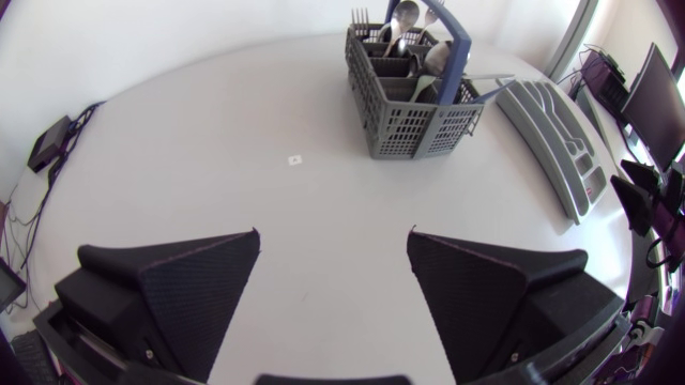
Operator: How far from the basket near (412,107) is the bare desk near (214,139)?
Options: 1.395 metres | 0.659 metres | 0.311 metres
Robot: 0.311 metres
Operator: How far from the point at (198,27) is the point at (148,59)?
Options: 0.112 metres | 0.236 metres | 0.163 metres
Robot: 0.163 metres
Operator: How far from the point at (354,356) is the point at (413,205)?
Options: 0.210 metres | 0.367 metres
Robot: 0.210 metres
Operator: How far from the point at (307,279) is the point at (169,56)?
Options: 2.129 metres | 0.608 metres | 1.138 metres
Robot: 0.608 metres
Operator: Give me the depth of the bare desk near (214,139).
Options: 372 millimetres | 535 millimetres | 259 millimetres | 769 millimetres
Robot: 372 millimetres
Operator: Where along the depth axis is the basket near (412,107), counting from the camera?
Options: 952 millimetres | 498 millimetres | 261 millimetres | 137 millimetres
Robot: 261 millimetres
